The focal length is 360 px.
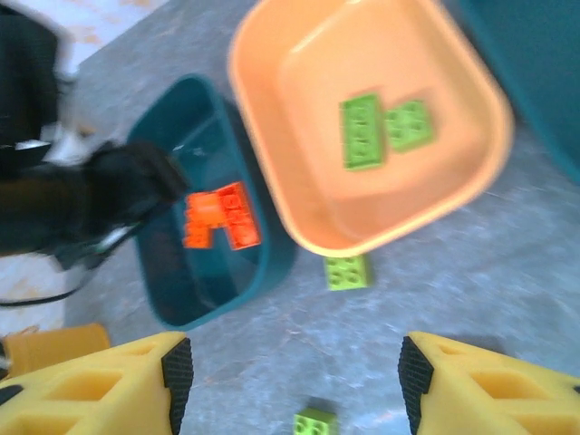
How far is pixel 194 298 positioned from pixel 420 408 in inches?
13.44

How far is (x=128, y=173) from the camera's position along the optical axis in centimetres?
25.6

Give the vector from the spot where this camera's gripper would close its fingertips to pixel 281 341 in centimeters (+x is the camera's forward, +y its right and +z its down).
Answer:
(24.9, -1.2, 8.7)

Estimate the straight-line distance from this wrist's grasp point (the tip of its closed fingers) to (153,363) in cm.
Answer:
3.7

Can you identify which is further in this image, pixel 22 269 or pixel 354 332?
pixel 22 269

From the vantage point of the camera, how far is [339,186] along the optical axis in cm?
32.3

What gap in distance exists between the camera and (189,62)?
468mm

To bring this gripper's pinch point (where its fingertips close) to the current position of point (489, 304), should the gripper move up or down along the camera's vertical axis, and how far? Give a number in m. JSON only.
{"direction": "down", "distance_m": 0.029}

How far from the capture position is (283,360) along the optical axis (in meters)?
0.338

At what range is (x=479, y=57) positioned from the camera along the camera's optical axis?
0.260 metres

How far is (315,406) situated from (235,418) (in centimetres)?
10.0

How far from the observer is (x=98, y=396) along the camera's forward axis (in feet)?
0.231

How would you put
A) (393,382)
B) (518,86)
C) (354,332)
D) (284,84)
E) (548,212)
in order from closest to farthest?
(518,86)
(548,212)
(393,382)
(354,332)
(284,84)

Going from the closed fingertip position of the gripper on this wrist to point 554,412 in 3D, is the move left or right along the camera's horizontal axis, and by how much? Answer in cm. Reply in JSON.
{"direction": "right", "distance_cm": 4.1}

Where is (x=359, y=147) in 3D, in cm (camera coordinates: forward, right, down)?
(30.6, 5.7, -5.8)

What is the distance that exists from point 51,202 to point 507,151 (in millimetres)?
301

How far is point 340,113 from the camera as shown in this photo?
332 mm

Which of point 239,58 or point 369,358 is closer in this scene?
point 369,358

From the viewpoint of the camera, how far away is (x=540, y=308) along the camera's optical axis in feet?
0.771

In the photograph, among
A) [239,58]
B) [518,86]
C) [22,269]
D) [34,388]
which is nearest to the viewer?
[34,388]

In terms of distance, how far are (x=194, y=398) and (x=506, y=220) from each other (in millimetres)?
362

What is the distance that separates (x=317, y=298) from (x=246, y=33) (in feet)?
0.837

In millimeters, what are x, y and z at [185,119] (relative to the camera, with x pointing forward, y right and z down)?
(419, -129, -113)

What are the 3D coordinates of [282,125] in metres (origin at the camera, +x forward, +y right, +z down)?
(0.347, -0.011, -0.087)

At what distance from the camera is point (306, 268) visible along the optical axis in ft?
1.101

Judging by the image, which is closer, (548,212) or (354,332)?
(548,212)

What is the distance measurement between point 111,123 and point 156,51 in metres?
0.138
